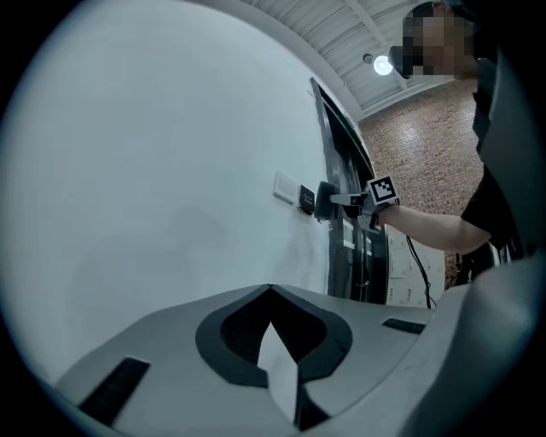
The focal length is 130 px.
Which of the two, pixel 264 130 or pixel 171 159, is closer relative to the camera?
pixel 171 159

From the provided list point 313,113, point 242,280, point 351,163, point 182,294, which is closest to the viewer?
point 182,294

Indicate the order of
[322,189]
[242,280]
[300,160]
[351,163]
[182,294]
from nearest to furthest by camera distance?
[182,294]
[242,280]
[322,189]
[300,160]
[351,163]

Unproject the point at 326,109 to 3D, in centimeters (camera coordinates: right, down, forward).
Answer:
(58.1, -116.3, 113.6)

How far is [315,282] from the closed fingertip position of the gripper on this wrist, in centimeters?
34.3

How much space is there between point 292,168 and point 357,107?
20.027 feet

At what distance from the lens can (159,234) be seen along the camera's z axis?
0.169m

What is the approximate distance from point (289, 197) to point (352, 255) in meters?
1.148

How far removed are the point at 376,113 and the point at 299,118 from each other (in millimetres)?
6200

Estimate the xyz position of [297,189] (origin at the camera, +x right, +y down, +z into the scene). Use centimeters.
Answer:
(7.6, -8.2, 40.7)

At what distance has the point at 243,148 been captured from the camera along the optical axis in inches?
12.43

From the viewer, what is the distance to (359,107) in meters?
3.656

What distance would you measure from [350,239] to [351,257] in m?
0.177

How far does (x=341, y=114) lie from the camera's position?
5.280 feet

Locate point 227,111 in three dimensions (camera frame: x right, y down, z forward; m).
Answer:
(-0.135, -0.299, 0.302)

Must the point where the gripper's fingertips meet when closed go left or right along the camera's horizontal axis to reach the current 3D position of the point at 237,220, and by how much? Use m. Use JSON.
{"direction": "left", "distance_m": 0.085}

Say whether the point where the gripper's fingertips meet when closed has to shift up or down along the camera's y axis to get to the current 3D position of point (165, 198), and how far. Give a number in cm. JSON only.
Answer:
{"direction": "up", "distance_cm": 8.1}

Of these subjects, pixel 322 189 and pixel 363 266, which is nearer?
pixel 322 189

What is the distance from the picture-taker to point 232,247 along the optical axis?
24.5 cm

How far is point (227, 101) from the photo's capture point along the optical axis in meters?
0.305

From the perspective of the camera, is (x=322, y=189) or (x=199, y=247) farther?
(x=322, y=189)

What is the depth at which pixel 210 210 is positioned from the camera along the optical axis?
23.4 centimetres

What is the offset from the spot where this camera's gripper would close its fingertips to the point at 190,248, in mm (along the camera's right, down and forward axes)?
(-152, 7, 87)

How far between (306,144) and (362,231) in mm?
1254

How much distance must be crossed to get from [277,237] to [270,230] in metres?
0.029

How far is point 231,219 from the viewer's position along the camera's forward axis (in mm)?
258

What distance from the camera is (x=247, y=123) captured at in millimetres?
344
